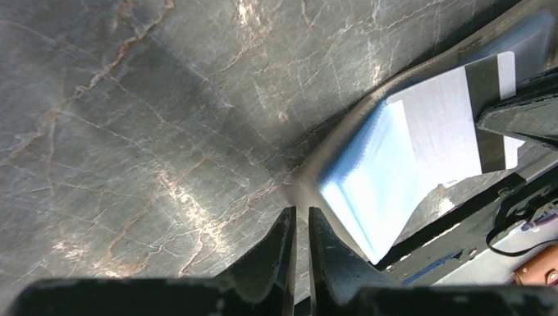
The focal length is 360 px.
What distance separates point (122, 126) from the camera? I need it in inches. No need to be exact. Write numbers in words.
five inches

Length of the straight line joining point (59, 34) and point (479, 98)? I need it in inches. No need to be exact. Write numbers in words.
six inches

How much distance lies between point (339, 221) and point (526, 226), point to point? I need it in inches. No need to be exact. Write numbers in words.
fourteen inches

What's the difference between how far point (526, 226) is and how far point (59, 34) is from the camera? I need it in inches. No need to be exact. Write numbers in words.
twelve inches

